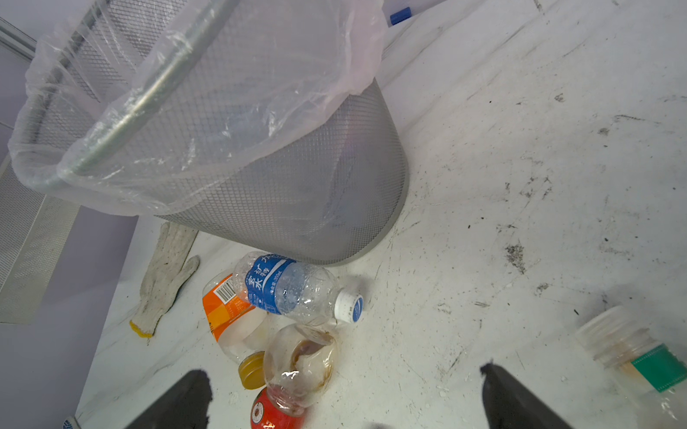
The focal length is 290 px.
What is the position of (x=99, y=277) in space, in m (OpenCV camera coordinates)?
(-0.534, 0.129, 0.634)

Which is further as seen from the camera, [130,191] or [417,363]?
[417,363]

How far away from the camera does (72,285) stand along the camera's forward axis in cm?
59.6

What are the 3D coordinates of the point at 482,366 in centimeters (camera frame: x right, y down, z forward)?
(12.7, 12.9, 26.5)

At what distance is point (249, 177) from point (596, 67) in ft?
1.212

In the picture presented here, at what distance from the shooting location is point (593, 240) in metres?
0.259

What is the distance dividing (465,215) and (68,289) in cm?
75.7

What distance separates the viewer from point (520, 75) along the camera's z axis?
34.7cm

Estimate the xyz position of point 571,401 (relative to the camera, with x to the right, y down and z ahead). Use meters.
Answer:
(0.179, 0.138, 0.230)

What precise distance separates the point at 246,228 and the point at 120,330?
1.728ft

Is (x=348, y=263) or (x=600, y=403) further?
(x=348, y=263)

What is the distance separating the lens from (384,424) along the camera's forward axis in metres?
0.286

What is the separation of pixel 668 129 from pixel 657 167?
3.6 cm

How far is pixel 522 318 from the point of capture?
0.864ft

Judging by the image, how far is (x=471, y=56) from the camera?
390 mm

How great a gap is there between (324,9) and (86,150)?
0.420 feet

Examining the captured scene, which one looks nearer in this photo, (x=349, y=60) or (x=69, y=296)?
(x=349, y=60)

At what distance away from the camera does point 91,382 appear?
1.815 ft

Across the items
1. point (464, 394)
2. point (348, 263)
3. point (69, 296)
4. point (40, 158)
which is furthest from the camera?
point (69, 296)

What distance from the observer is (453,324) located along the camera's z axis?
0.289 m

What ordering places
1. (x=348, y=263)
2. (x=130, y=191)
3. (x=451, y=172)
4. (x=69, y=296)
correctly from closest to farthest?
(x=130, y=191)
(x=451, y=172)
(x=348, y=263)
(x=69, y=296)

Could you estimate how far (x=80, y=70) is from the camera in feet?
0.874

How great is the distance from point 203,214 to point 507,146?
31.3 centimetres
